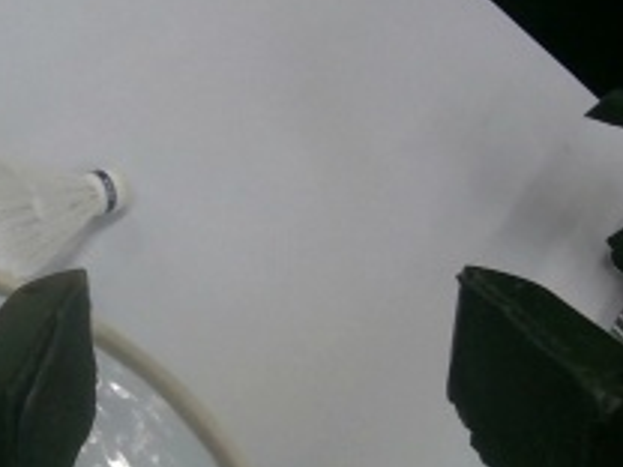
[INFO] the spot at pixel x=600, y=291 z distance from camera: 53.0cm
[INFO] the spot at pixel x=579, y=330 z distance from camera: 8.6cm
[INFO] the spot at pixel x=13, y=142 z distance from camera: 35.9cm
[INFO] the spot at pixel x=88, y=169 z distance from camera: 37.4cm
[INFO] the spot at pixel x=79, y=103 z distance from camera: 39.0cm
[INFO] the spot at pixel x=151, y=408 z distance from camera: 32.9cm
